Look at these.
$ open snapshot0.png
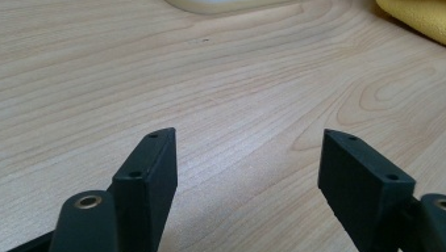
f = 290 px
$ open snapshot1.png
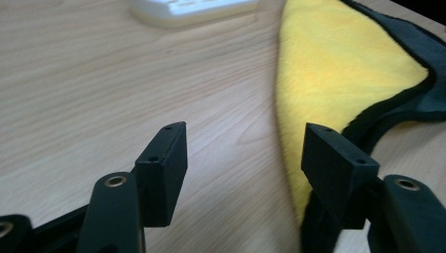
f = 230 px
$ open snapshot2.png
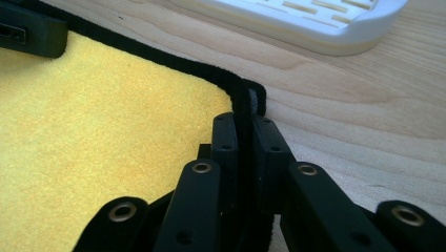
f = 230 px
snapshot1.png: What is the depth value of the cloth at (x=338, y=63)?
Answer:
about 22.8 centimetres
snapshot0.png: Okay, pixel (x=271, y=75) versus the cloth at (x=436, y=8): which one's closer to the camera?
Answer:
pixel (x=271, y=75)
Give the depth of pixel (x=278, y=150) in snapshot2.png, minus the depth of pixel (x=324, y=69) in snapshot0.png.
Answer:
-15.1 centimetres
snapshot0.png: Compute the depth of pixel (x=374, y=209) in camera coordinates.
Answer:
about 7.1 centimetres
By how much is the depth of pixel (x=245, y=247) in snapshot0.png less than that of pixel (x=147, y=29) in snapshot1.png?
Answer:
9.5 centimetres
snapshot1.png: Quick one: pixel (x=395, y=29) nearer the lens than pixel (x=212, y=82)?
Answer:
no
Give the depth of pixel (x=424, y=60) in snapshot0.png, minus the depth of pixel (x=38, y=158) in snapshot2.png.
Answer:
17.8 centimetres
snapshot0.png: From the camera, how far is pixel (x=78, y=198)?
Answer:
about 6.6 centimetres
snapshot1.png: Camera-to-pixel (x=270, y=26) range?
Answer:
about 26.8 centimetres
